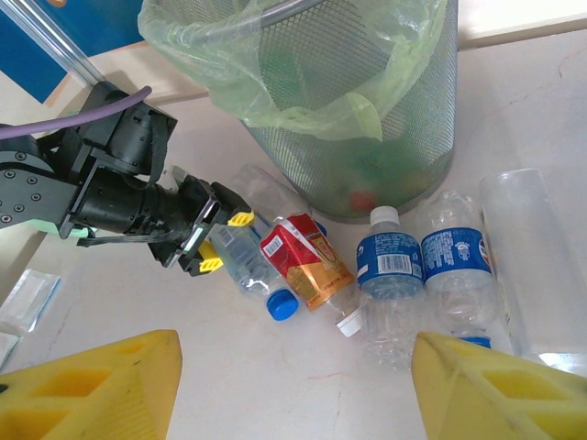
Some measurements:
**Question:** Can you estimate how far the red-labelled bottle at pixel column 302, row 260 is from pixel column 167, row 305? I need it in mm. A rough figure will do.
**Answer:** 241 millimetres

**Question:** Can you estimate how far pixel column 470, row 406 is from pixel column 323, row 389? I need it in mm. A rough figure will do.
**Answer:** 320 millimetres

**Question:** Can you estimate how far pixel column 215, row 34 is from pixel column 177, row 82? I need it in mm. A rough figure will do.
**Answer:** 647 millimetres

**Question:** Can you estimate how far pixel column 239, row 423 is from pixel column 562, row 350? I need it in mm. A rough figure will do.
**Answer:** 297 millimetres

